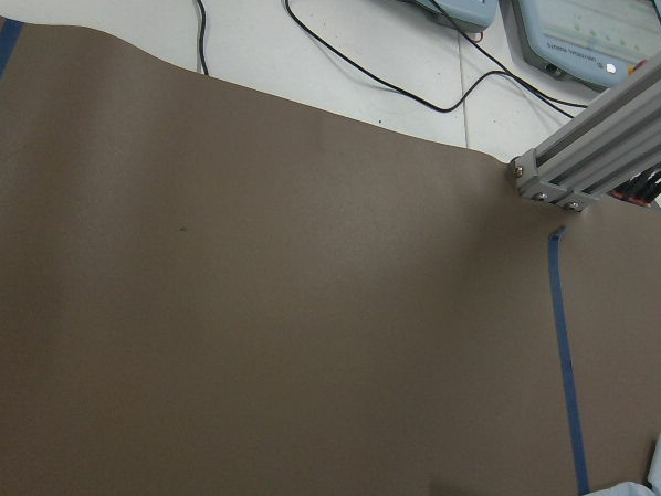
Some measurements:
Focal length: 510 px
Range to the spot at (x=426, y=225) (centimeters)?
36.8 cm
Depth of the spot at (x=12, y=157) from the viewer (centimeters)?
27.9 cm
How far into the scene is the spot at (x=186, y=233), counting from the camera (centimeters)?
29.9 cm
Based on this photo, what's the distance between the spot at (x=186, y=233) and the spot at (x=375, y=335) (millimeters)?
129 mm
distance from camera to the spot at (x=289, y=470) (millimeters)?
269 mm
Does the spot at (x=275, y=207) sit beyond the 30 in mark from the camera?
nope
